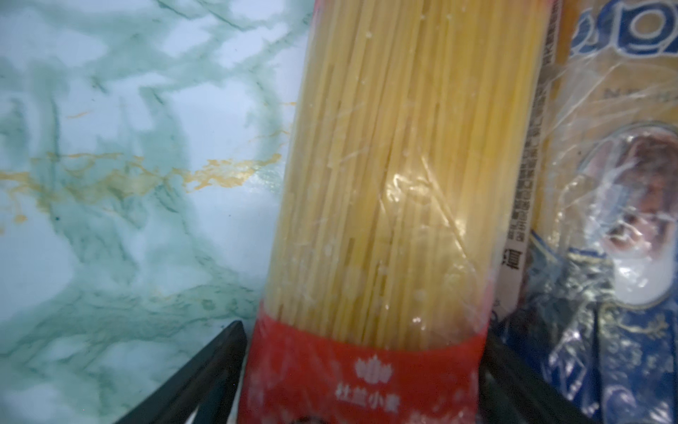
How far from point <524, 239> is point <160, 395>? Measure in cm. Leave out the unit.
12.4
How far off is point <445, 91> from whoever took this picture? Measure in cm. Leave out the unit.
6.9
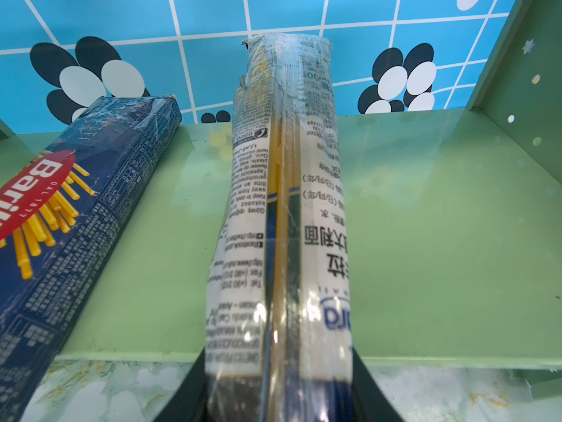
How far from point <24, 140> is point <347, 19>? Measure in cm. Leave out the unit.
43.6
How far off is point <117, 240> from whoever took this picture? Measure in cm. Leave out the unit.
15.2
